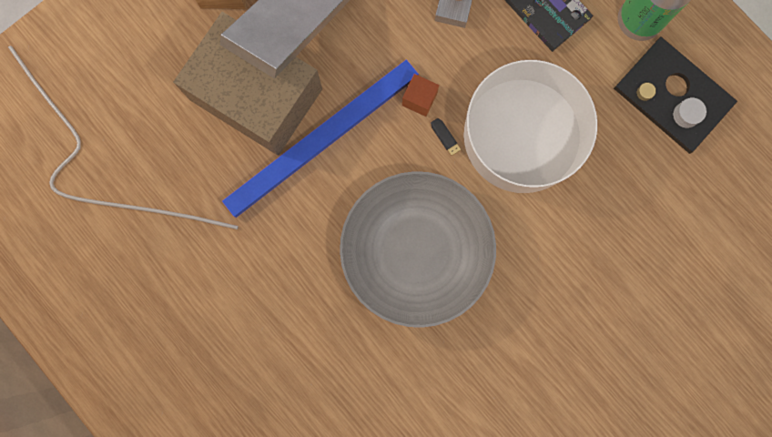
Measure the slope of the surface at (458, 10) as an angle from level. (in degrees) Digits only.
0
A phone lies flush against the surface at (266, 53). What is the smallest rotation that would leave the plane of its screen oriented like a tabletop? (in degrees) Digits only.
27
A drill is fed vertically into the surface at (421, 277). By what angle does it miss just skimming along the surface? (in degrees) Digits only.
90
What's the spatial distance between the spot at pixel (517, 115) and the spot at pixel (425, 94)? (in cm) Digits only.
12.6
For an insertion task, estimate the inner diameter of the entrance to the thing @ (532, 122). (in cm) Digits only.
15.3
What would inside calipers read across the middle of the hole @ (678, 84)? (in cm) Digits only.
3.1
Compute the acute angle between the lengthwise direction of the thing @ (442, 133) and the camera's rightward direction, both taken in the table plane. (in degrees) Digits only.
57
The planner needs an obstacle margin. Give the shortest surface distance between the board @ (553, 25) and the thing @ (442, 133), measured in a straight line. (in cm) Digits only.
17.1
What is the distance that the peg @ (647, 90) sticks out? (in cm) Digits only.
1.0
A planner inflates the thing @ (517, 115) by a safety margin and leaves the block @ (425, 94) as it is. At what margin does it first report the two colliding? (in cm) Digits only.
4.5
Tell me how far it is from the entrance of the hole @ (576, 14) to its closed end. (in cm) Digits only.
0.8
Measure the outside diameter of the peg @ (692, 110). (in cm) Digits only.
3.3
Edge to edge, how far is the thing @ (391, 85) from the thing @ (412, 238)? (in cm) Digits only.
8.6
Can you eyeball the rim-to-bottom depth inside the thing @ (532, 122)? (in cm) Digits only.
6.1
